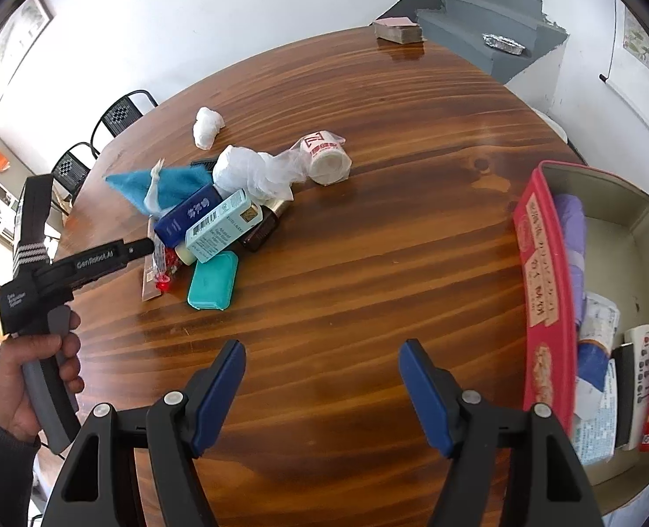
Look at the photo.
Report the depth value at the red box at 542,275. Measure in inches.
5.1 inches
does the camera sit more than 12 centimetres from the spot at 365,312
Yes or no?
yes
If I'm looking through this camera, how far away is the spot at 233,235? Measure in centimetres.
20.8 centimetres
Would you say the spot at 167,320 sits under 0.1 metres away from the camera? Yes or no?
no
